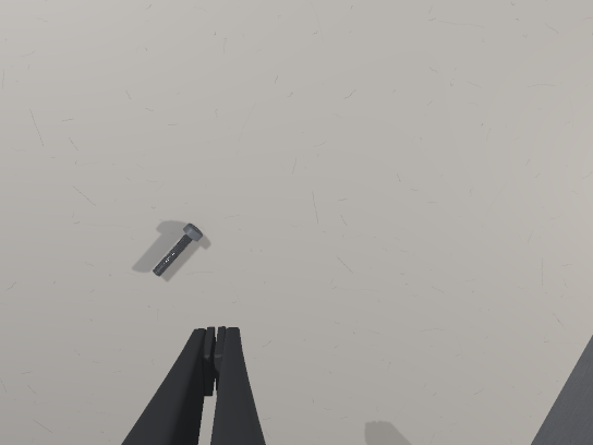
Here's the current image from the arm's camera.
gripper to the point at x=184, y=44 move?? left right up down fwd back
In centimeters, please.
In gripper coordinates, the offset from the fingertips to the point at x=184, y=44 is 2.3 centimeters left, 11.0 centimeters up and 12.7 centimeters forward.

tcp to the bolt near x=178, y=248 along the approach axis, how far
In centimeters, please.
The approach depth from the fingertips to the bolt near x=178, y=248 is about 12.5 centimeters.

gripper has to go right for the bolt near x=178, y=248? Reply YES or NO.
NO

